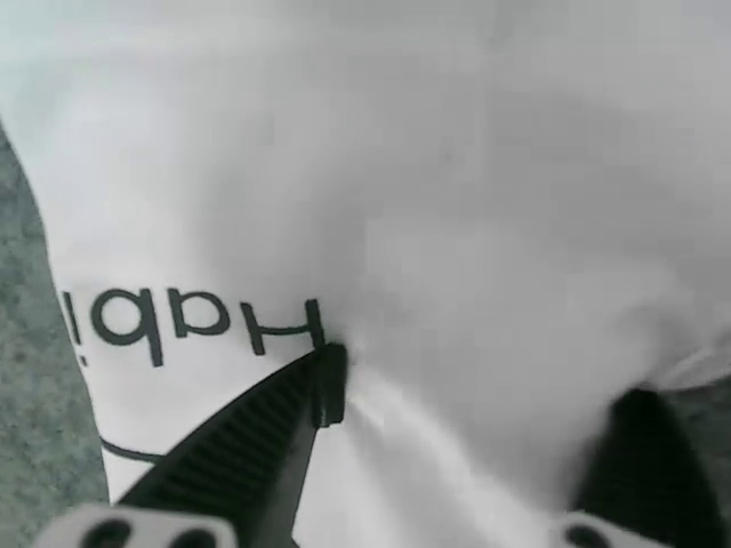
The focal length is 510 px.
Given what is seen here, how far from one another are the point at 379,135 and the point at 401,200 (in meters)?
0.017

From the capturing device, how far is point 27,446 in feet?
0.457

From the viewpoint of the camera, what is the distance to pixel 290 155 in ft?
0.437

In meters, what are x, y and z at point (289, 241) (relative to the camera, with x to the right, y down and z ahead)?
(-0.024, -0.009, 0.139)

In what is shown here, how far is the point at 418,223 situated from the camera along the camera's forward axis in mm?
135

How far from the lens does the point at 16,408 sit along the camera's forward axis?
137 millimetres

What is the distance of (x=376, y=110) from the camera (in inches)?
5.04

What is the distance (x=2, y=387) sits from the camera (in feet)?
0.446

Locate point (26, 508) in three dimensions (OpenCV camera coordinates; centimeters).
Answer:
(-10.0, 6.7, 14.6)

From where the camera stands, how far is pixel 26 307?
12.9 cm

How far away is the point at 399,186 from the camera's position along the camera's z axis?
0.133 metres

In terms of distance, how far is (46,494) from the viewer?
14.3 centimetres

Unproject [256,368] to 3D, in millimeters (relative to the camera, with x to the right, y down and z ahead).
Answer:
(-35, 27, 150)
